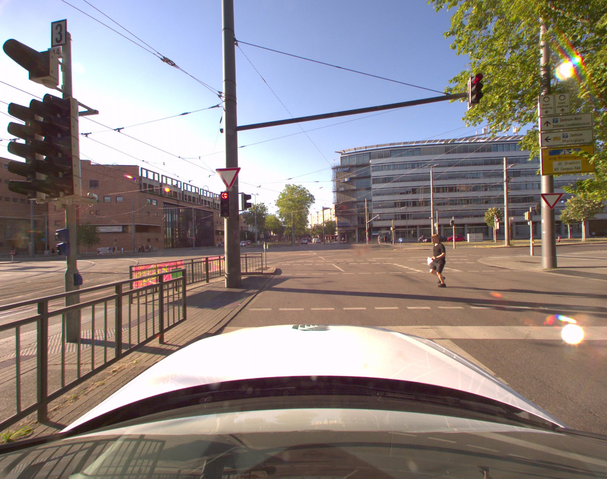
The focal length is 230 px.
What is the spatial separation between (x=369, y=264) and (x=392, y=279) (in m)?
4.82

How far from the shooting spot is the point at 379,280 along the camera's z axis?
818 centimetres

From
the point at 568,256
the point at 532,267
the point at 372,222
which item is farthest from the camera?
the point at 372,222

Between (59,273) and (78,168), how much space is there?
16630 millimetres

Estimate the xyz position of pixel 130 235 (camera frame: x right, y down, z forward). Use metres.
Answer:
(-41.40, -0.52, 52.89)

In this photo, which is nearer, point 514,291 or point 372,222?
point 514,291

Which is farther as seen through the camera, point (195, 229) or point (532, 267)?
point (195, 229)

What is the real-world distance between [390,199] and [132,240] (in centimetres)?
6369

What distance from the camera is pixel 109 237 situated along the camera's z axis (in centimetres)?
5231

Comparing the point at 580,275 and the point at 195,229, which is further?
the point at 195,229

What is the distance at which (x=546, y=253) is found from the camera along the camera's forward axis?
674 inches

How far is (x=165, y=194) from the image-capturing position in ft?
205

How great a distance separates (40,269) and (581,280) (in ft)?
101

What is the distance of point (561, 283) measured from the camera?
7319 millimetres

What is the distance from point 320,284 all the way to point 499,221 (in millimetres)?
45942

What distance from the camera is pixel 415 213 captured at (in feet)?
191

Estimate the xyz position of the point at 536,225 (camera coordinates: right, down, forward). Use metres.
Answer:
(58.31, -3.29, 57.89)

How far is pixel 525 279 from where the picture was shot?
8.01 m

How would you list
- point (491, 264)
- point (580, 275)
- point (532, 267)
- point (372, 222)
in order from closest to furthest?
point (580, 275) < point (532, 267) < point (491, 264) < point (372, 222)

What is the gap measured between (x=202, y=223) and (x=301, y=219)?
31.8 metres

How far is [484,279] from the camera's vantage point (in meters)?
8.14

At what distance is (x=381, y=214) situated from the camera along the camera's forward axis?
59620mm

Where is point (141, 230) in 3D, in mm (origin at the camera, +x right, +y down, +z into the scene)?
(-43260, -2100, 59106)
